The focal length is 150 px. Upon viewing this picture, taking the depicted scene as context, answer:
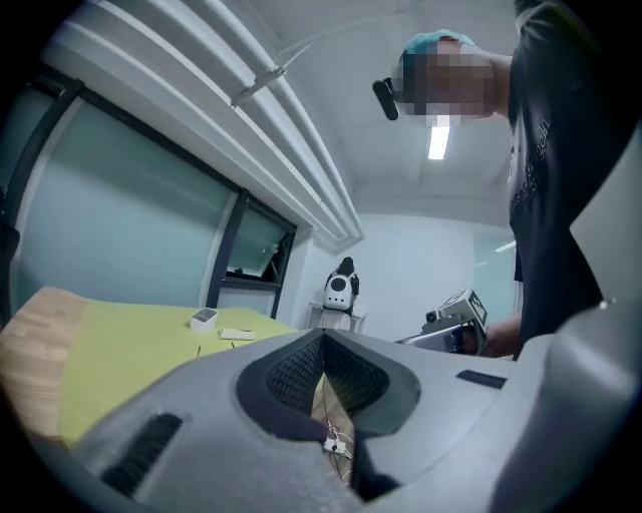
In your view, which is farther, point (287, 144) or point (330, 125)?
point (330, 125)

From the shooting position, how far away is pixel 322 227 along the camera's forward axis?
2.249 meters

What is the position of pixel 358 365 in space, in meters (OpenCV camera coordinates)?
(0.019, 0.056, 0.065)

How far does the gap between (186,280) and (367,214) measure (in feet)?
9.194

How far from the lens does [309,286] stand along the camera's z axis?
211.6 cm

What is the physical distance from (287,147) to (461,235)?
9.046ft

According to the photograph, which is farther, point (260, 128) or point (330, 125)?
point (330, 125)

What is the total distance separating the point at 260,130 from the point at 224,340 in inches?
52.56

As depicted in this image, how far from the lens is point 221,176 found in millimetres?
1088

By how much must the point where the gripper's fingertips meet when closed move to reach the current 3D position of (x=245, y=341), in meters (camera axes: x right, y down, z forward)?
(-0.380, 0.372, 0.526)

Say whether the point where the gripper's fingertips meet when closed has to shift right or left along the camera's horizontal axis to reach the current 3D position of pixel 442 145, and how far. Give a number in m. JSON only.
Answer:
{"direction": "right", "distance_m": 1.335}

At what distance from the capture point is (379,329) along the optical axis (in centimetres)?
216.4

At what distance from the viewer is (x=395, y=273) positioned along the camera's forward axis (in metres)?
2.283

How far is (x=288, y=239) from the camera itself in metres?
2.084

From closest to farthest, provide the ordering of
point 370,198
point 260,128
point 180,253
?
point 260,128 < point 180,253 < point 370,198

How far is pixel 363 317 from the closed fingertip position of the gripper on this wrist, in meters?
2.163

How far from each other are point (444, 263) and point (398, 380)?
2713mm

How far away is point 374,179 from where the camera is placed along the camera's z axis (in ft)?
9.375

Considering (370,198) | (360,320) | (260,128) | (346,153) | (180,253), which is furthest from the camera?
(370,198)

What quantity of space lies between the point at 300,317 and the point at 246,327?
1275mm

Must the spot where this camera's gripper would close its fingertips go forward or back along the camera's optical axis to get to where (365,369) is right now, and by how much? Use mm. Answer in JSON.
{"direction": "back", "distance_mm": 50}

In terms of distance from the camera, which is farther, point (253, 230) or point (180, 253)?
point (253, 230)

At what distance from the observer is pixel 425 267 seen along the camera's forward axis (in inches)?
82.66

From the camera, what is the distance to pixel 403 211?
2.453m

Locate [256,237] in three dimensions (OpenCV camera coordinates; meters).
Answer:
(-0.785, -0.201, 1.736)

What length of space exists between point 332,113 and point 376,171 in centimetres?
136.7

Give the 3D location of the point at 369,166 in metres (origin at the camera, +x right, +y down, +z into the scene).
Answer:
(0.909, -1.662, 2.553)
